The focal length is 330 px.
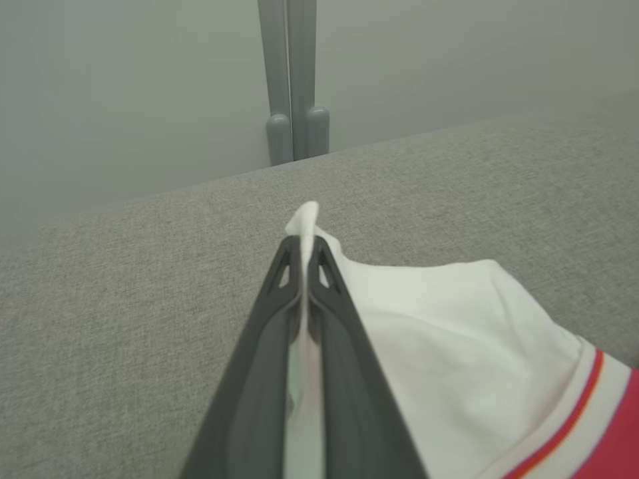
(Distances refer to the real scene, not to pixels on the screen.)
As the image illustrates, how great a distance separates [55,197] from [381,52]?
21.27 inches

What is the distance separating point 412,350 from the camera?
0.137m

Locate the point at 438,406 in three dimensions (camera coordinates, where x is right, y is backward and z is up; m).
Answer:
(0.045, -0.127, -0.064)

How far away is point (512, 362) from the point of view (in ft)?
0.436

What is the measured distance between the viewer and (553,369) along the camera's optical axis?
13.1cm

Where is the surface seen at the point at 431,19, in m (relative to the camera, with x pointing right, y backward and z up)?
(0.158, -0.453, 0.311)

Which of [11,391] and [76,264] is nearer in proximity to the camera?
[11,391]

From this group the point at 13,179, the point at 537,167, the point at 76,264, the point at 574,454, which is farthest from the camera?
the point at 13,179

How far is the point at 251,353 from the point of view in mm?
65

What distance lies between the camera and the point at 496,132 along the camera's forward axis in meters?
0.253

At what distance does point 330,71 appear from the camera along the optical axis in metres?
0.466

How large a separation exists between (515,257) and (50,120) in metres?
0.522

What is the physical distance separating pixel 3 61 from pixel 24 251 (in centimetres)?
31.2

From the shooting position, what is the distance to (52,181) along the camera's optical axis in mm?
440

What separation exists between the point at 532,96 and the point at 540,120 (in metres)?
0.455

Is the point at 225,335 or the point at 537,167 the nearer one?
the point at 225,335

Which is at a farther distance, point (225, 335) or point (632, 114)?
point (632, 114)

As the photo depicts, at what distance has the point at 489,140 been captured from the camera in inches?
9.67

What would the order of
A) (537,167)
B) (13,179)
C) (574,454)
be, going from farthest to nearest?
(13,179)
(537,167)
(574,454)

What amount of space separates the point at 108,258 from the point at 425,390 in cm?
16.9

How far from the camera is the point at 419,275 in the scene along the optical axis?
6.07 inches

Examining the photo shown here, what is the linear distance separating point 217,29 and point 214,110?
10.6 cm

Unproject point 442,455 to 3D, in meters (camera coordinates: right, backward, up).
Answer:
(0.044, -0.120, -0.078)
